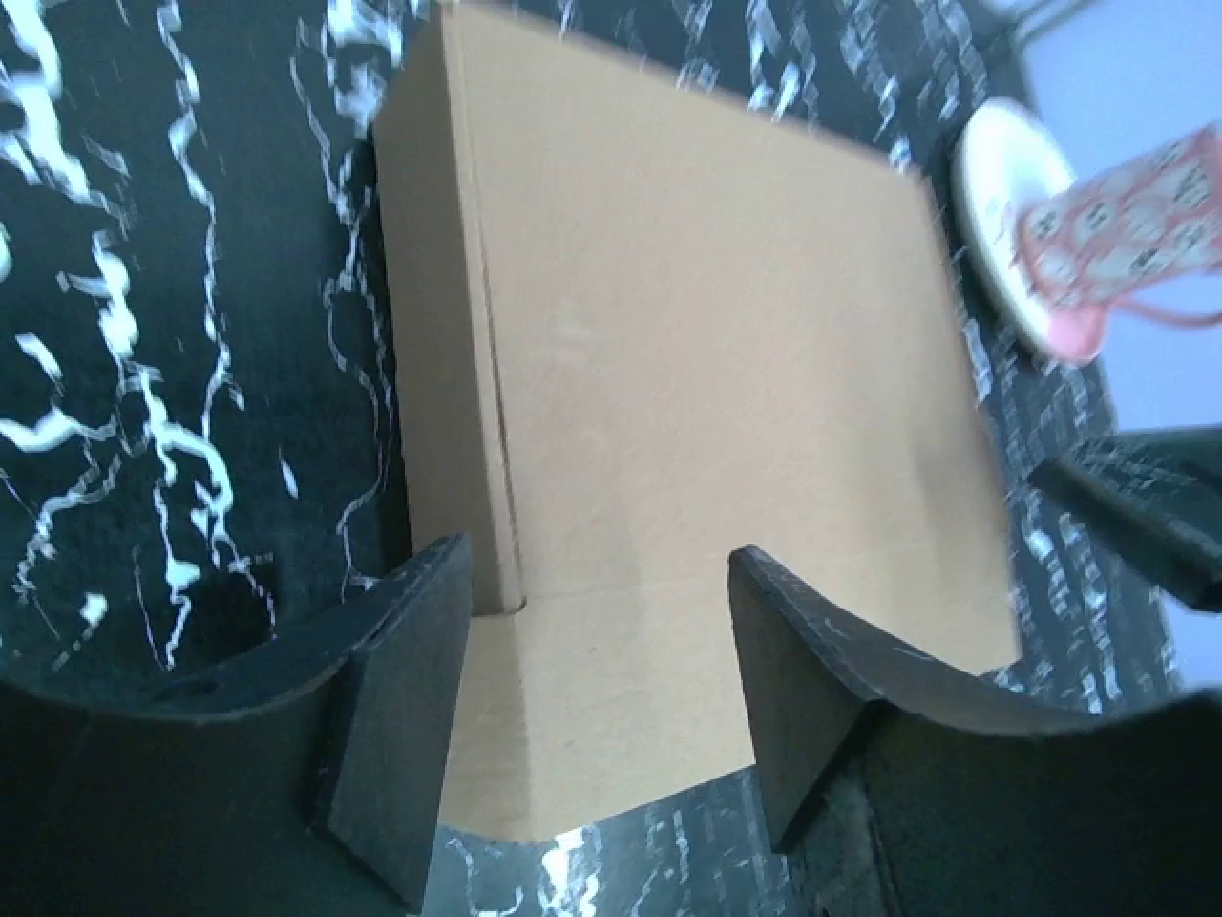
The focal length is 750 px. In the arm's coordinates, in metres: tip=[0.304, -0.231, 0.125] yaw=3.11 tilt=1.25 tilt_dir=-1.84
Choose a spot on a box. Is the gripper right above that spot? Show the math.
Box: pixel (680, 352)
Spot straight below the gripper: (495, 587)
Gap right in the image ≈ 0.059 m
Gap up in the image ≈ 0.082 m
Image right, in the arm's axes = (cos(yaw), sin(yaw)) = (cos(3.11), sin(3.11)) = (-1.000, 0.032)
Image up, in the arm's axes = (-sin(yaw), cos(yaw)) = (-0.032, -1.000)
Move = gap right × image right + gap up × image up = 0.059 × (-1.000, 0.032) + 0.082 × (-0.032, -1.000) = (-0.062, -0.080) m
Target = tip + move = (0.304, -0.231) + (-0.062, -0.080) = (0.242, -0.311) m
Length of the move = √((-0.062)² + (-0.080)²) = 0.101 m
Lined up (within 0.02 m)? 0.101 ≥ 0.02, so no
